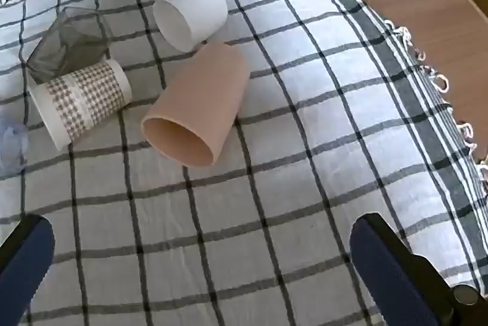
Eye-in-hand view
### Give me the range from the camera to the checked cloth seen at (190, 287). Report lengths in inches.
About 11 inches.

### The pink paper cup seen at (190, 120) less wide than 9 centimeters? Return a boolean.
True

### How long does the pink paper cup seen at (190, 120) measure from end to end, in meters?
0.12 meters end to end.

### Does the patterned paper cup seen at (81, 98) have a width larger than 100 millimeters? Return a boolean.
False

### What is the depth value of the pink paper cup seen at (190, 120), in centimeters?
Looks like 30 centimeters.

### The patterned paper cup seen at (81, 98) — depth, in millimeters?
Roughly 342 millimeters from the viewpoint.

